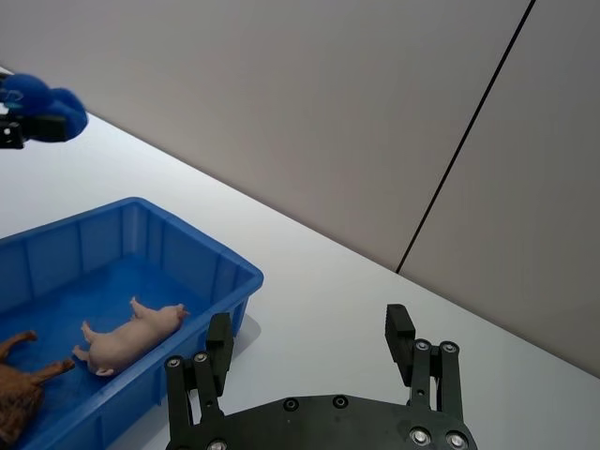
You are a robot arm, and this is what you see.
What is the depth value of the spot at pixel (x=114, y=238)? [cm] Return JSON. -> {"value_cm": 38.1}
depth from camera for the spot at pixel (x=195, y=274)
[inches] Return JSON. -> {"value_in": 14.8}
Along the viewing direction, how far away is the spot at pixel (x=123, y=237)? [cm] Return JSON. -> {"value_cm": 39.1}
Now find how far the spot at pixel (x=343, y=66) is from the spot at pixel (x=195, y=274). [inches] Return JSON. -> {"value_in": 12.5}
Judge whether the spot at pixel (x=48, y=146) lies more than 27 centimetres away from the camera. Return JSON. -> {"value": true}
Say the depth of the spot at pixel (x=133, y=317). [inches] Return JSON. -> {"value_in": 12.8}
